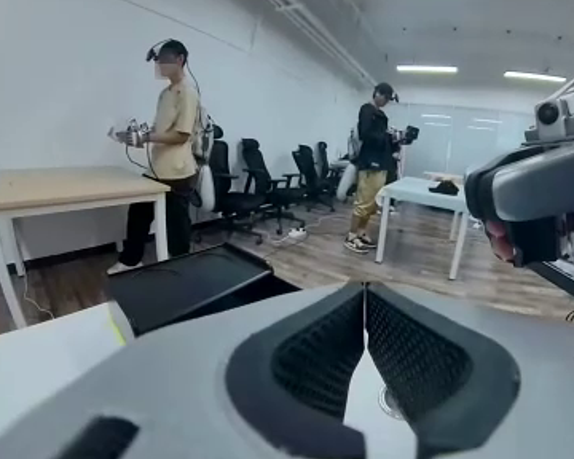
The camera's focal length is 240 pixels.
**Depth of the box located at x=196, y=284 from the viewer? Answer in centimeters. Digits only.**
40

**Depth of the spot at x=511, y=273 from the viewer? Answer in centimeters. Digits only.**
183

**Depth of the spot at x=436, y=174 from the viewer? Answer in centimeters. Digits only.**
409

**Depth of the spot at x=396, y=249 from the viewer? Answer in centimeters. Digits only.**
260

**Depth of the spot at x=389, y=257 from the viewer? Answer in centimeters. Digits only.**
243

